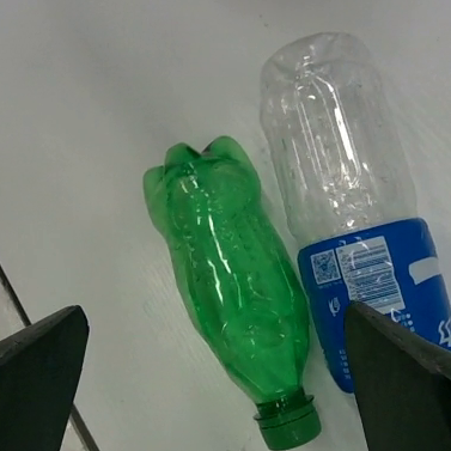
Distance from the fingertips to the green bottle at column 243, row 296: 3.4 inches.
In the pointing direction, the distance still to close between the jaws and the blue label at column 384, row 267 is 1.6 inches.
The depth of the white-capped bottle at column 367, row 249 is 7.9 inches.
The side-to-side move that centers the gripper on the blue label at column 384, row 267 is 2.8 inches to the right.
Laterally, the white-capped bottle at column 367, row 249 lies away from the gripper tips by 2.5 inches to the right.
